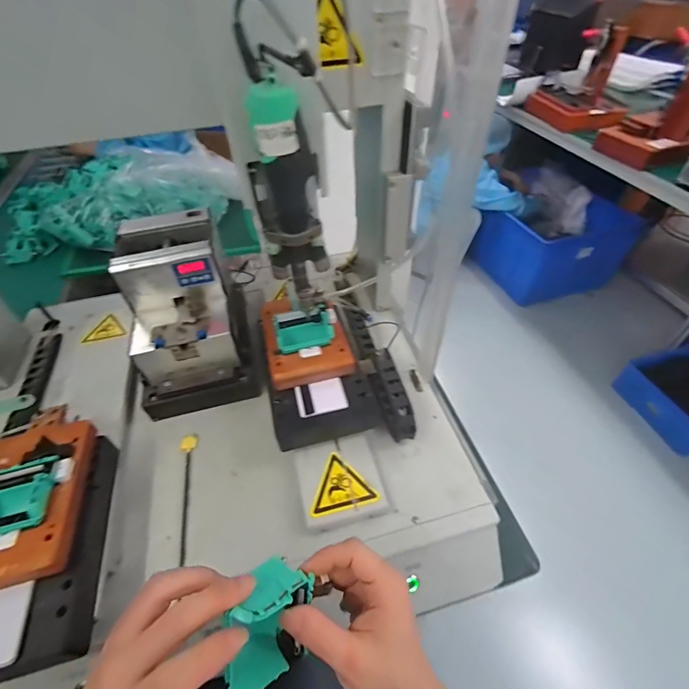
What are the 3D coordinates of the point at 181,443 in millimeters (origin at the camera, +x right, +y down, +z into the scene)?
(-214, 129, 490)

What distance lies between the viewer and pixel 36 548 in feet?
1.058

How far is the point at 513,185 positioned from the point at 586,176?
0.396 m

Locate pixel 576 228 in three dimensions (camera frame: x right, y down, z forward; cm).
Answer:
(125.1, -62.9, 202.2)

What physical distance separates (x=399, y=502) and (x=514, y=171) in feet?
7.854

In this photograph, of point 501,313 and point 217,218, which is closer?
point 217,218

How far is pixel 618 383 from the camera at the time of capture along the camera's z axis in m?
1.548

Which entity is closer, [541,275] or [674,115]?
[674,115]

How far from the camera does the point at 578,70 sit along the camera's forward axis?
65.55 inches

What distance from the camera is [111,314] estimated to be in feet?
2.116

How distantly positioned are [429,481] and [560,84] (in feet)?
6.387

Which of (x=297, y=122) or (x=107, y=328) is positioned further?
(x=107, y=328)

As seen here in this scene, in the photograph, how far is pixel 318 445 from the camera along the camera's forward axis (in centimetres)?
45.4

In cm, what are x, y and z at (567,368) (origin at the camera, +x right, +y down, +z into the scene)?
(129.1, 13.8, 217.1)

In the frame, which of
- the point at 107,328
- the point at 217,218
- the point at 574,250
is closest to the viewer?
the point at 107,328

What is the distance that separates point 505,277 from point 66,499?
2193 millimetres

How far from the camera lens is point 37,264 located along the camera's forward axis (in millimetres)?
1036

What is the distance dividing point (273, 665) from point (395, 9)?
57.0 cm

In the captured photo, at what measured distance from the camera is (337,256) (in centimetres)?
73.9

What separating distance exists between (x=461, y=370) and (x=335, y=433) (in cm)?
237.7

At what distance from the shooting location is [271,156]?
0.329 metres

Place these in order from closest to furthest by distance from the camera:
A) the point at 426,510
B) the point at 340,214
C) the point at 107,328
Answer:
the point at 426,510 → the point at 107,328 → the point at 340,214

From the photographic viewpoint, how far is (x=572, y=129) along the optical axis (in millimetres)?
1541
